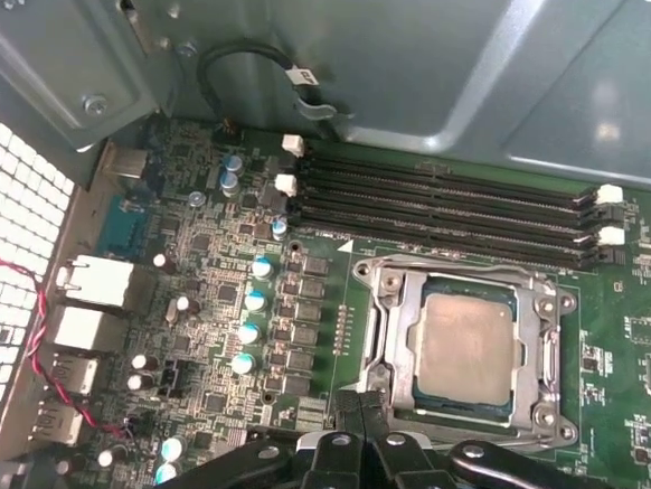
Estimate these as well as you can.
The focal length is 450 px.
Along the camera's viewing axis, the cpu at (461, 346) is 18.6 cm out.
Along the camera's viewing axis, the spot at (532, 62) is 15.2 cm out.
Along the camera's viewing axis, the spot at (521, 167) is 21.6 cm out.
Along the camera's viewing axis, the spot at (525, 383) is 18.4 cm out.
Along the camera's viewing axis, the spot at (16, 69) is 12.2 cm out.
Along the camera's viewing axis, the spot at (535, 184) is 21.7 cm out.
